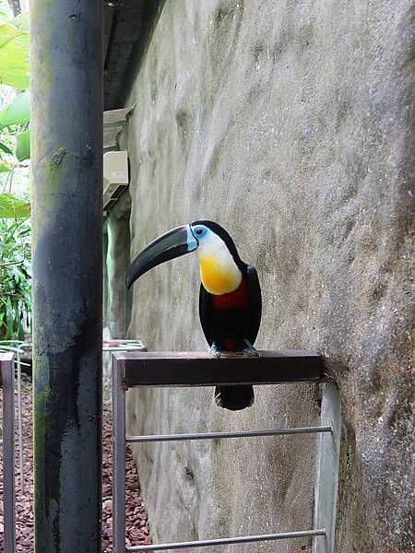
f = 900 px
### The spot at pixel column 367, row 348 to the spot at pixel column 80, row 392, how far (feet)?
Roughly 1.6 feet.

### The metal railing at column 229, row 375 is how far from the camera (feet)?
Roughly 5.2 feet.

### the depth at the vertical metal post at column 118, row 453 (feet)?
Roughly 5.1 feet.

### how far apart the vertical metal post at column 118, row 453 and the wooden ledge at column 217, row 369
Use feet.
Roughly 0.7 feet.

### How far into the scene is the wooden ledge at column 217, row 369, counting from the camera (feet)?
Roughly 5.2 feet.

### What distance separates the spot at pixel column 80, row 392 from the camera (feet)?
Roughly 5.1 feet.

